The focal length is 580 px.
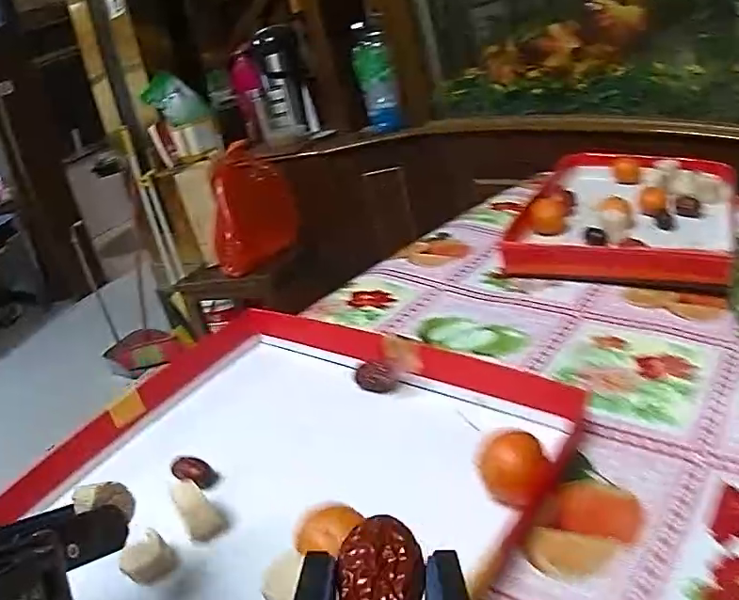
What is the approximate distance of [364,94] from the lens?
5.032ft

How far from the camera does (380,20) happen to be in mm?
1420

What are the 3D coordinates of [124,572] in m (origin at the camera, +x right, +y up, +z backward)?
(-0.119, -0.125, -0.238)

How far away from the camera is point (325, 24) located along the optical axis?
151.3cm

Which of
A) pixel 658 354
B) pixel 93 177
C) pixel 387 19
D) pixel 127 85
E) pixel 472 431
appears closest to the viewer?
pixel 472 431

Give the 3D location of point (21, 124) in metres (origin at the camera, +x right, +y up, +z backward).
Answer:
(-2.153, 1.225, -3.085)

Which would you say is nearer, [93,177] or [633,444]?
[633,444]

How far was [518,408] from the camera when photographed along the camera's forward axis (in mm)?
310

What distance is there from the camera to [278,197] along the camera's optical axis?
1.566 meters

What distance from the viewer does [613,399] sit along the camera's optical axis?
1.035 ft

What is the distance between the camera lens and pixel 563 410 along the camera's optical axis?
0.954 ft

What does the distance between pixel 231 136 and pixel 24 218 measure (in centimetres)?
236.6

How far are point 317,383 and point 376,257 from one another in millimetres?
1306

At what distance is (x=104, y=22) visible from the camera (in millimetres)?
1894

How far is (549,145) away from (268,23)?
1156mm

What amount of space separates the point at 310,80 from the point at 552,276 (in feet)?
4.969

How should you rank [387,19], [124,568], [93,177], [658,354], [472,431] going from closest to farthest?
[124,568], [472,431], [658,354], [387,19], [93,177]

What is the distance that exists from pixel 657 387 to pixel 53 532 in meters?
0.320

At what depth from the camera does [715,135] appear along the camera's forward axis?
1.040 meters

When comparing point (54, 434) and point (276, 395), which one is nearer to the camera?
point (276, 395)

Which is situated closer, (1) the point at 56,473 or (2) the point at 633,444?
(2) the point at 633,444

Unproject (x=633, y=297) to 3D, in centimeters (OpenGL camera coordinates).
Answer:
(20.3, 0.9, -42.0)

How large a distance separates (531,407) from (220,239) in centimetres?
134.6
